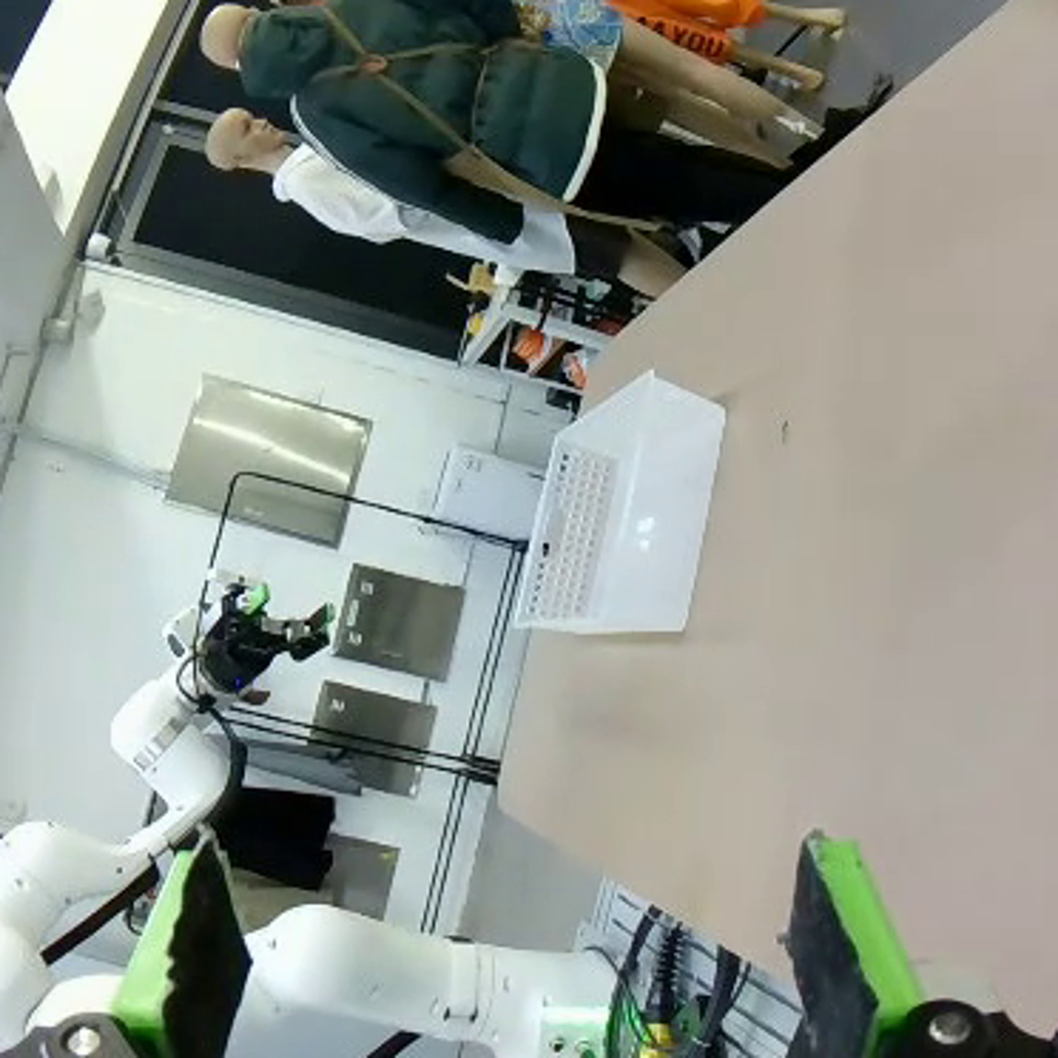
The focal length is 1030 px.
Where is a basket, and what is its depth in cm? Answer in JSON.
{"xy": [570, 538], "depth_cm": 101.7}
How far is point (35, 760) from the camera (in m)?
3.79
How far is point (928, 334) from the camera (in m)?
0.56
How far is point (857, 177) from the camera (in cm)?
68.9
